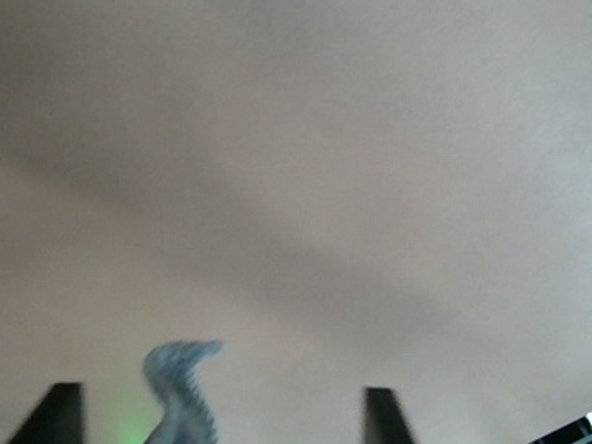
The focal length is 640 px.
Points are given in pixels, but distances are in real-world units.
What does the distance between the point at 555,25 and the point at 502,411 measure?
75.9 centimetres

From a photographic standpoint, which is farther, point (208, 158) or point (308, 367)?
point (308, 367)

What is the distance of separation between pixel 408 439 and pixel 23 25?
24.7 centimetres

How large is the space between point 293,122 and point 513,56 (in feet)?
0.483

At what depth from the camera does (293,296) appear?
0.538 meters

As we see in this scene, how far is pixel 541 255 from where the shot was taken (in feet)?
2.084

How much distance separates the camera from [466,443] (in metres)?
1.077

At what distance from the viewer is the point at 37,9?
10.84 inches

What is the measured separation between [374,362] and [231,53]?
45.1 cm

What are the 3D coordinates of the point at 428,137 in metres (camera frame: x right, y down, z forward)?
(0.090, -0.058, 0.437)

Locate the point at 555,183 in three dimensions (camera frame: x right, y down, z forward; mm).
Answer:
(215, -33, 539)

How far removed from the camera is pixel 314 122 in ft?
1.276

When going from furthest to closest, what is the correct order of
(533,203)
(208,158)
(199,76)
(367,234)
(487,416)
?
(487,416) → (533,203) → (367,234) → (208,158) → (199,76)

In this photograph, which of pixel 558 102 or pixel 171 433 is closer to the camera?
pixel 171 433

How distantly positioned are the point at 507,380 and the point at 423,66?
637 mm

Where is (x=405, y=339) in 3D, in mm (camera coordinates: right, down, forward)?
(113, 122, 676)

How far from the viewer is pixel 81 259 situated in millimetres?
413

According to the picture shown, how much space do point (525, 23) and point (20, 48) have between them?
28.7 centimetres

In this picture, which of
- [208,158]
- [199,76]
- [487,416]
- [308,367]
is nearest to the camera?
[199,76]

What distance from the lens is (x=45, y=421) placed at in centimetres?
13.5

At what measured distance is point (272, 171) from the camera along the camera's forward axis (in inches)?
16.15

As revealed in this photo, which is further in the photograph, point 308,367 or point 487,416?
point 487,416

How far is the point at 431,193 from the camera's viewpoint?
1.605 feet
